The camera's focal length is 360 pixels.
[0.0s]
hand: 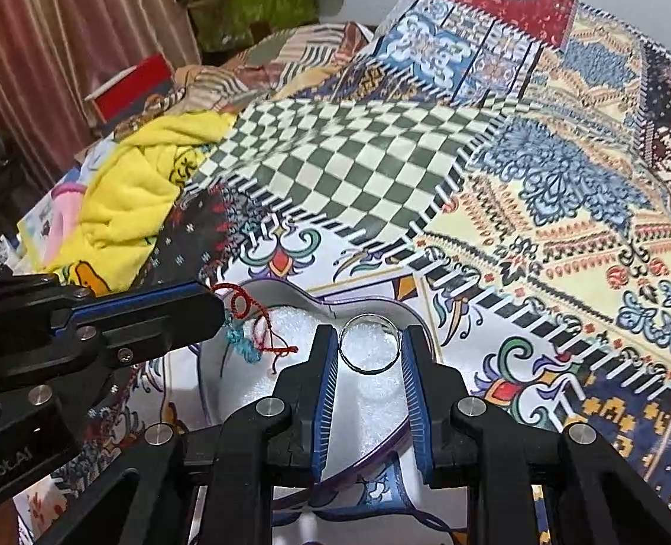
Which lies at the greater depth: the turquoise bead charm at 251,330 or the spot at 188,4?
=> the spot at 188,4
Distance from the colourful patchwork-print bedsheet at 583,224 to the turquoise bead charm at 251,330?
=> about 7.0 inches
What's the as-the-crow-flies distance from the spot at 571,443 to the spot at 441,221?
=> about 5.7 inches
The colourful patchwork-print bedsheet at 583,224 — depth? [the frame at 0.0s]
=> about 6.4 inches
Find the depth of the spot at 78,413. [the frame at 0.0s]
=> about 2.8 inches
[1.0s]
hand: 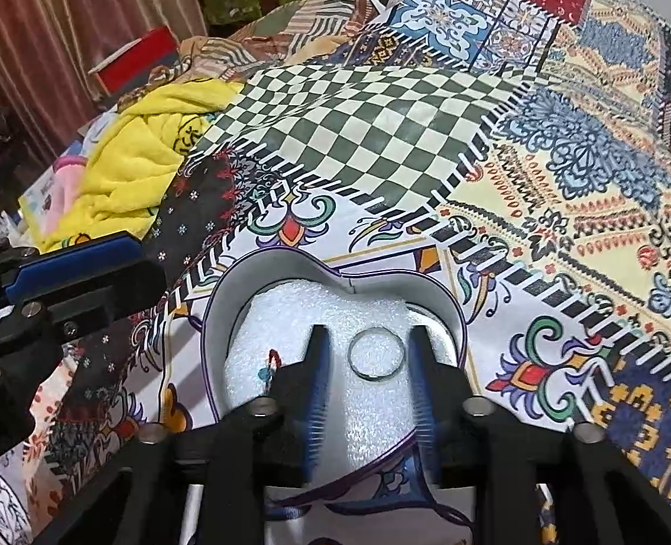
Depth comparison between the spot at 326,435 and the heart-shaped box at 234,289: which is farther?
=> the heart-shaped box at 234,289
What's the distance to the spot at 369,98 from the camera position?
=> about 8.3 inches
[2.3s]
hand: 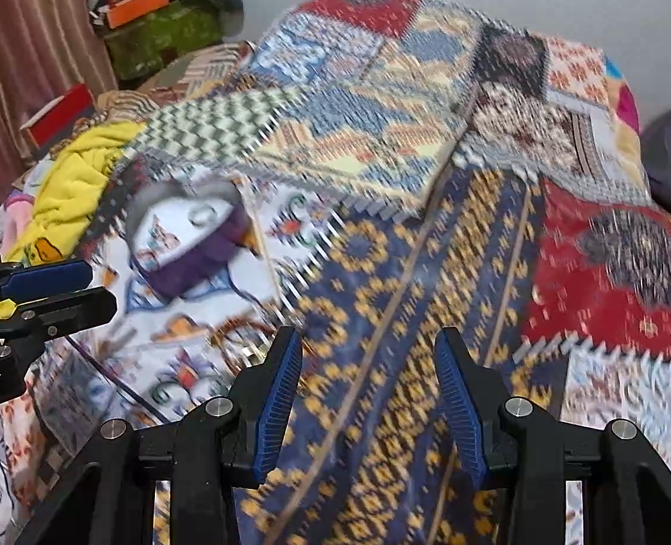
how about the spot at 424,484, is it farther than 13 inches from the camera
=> no
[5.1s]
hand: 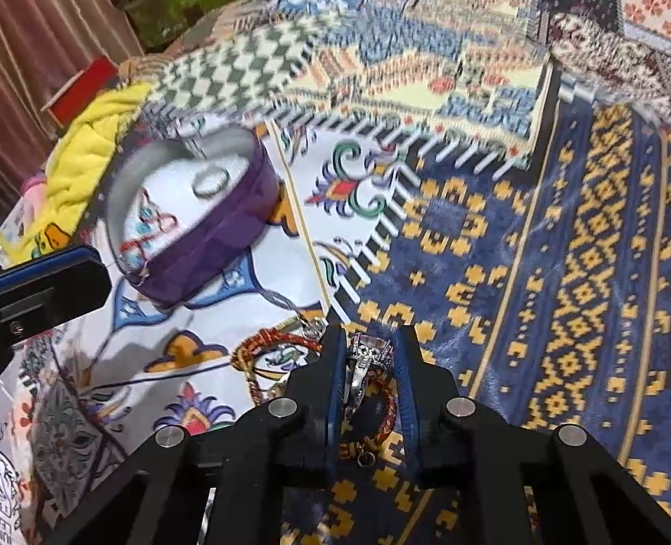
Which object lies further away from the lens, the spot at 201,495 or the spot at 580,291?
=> the spot at 580,291
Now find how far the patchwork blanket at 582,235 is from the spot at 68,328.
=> about 11.3 inches
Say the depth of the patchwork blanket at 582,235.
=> about 5.5 inches
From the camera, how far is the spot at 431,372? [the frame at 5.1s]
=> about 3.6 inches
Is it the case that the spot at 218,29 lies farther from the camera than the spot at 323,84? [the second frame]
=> yes
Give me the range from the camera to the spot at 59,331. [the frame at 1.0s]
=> about 3.2 inches
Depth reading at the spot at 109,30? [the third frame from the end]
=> about 43.6 inches
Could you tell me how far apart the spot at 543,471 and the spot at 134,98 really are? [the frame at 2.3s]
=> about 43.0 inches
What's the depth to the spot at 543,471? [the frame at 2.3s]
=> about 2.1 inches
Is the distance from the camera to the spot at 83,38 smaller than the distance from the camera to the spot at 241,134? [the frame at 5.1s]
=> no
